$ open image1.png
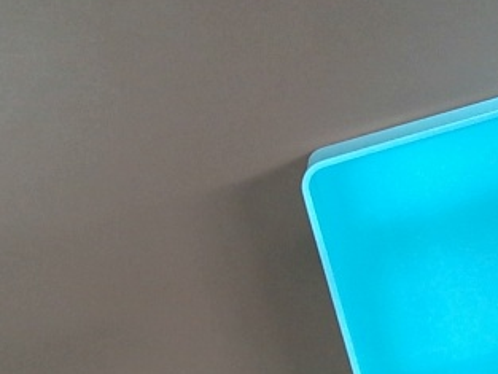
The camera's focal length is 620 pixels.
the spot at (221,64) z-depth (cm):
43.3
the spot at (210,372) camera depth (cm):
47.9
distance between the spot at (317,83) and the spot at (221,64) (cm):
6.8
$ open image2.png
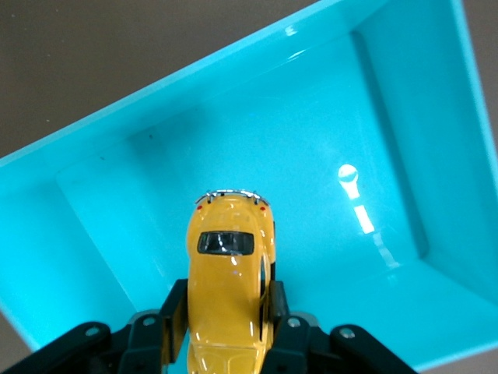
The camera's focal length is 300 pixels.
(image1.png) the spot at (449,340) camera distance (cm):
47.1
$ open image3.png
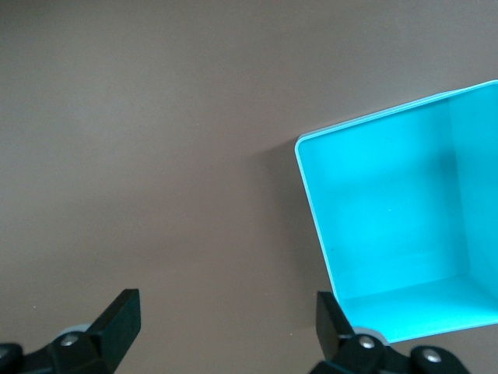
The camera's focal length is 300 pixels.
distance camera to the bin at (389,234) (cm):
48.6
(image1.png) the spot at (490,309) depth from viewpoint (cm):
46.6
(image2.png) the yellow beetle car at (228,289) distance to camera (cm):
13.4
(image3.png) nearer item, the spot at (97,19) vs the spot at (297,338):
spot at (97,19)
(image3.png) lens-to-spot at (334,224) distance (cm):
48.9
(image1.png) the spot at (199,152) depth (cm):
44.5
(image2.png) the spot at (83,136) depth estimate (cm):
19.9
